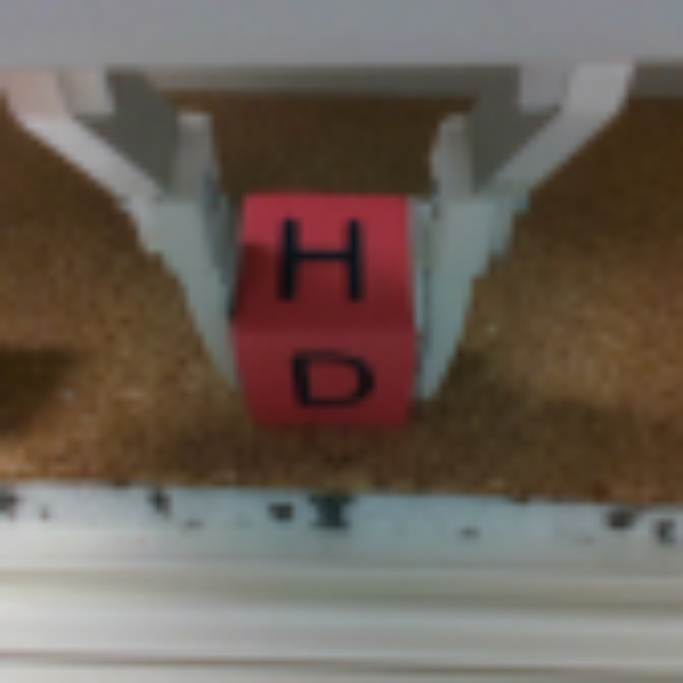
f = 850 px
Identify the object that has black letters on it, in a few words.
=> A red lettered block
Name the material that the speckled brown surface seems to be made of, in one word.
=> Cork
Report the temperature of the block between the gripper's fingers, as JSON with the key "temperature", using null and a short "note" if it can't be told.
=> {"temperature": null, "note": "The block's temperature can't be told from a photo."}
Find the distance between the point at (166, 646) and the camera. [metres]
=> 0.144 m.
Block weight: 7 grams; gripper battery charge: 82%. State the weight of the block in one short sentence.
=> The block weighs 7 grams.
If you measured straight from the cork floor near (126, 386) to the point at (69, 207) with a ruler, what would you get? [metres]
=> 0.112 m.
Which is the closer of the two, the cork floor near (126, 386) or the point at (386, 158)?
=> The cork floor near (126, 386).
